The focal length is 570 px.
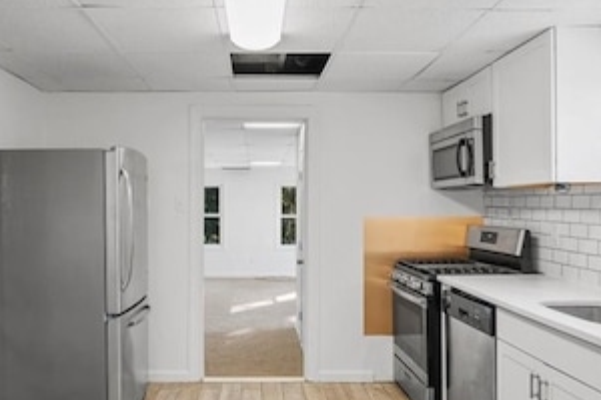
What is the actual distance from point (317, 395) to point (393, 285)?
0.97 m

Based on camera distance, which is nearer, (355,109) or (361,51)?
(361,51)

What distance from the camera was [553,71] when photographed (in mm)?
2966

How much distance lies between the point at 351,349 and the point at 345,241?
2.71ft

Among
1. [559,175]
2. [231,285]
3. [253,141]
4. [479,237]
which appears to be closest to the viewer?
[559,175]

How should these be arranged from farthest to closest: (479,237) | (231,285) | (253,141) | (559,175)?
1. (231,285)
2. (253,141)
3. (479,237)
4. (559,175)

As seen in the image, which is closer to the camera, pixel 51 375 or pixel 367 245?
pixel 51 375

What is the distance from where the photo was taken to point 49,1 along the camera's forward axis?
241 centimetres

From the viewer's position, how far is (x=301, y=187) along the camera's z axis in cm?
456

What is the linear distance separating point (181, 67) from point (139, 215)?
3.21ft

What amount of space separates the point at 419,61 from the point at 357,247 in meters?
1.52

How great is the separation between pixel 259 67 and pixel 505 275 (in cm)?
210

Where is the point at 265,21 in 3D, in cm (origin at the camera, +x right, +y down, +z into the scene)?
(-15, -73, 235)

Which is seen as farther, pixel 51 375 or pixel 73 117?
pixel 73 117

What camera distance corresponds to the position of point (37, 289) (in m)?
3.13

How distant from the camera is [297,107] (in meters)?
4.39

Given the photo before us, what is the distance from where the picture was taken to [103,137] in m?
4.27

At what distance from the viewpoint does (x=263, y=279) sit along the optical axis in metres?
10.8

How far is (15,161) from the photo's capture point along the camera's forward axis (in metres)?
3.11

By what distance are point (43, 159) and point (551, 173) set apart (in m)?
2.72

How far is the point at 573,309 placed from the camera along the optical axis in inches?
109

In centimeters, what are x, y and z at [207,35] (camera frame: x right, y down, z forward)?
(-49, -86, 295)

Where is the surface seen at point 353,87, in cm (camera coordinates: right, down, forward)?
(37, -83, 427)
